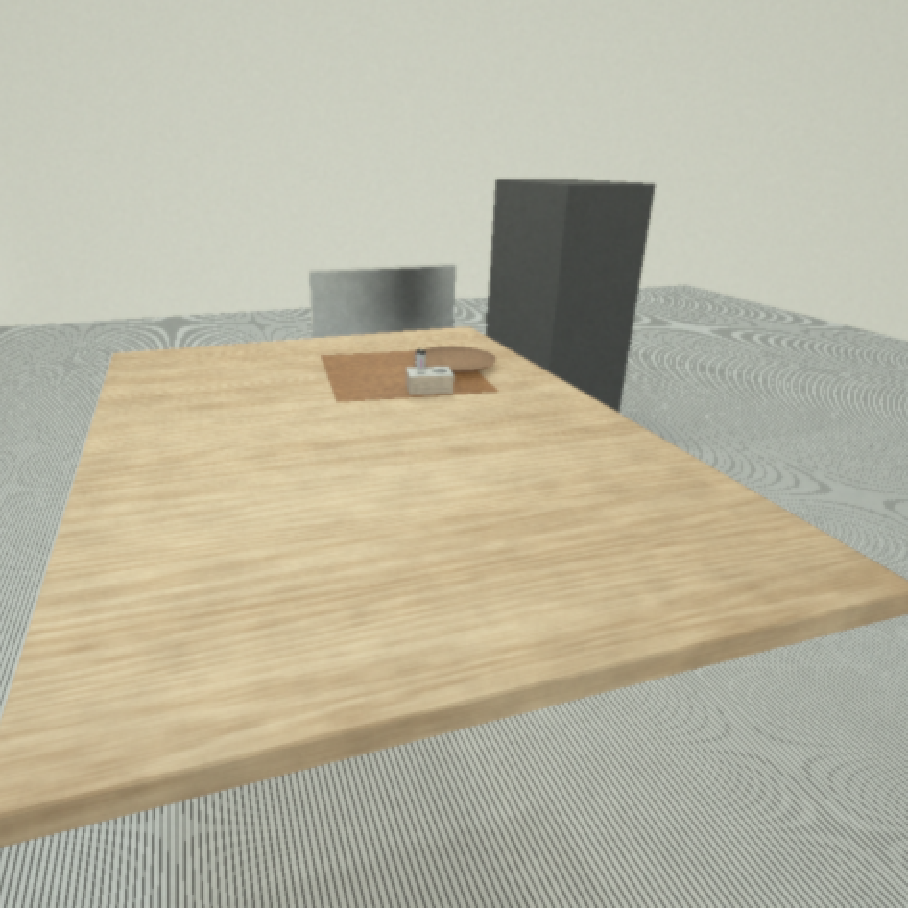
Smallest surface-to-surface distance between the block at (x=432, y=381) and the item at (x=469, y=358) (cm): 4
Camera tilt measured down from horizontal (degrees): 25
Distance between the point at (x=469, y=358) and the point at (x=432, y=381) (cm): 21
